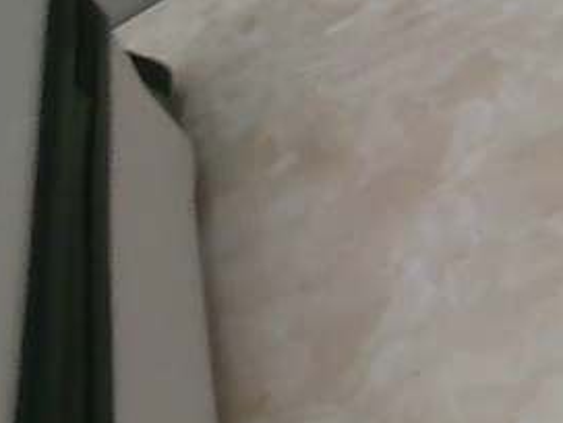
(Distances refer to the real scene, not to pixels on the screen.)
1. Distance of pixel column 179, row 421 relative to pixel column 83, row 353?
54 mm.
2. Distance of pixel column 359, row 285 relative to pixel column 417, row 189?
51 mm.
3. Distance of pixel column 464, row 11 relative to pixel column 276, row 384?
209 mm.
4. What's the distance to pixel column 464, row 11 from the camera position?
409 mm.
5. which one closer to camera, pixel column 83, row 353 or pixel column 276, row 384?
Pixel column 83, row 353.
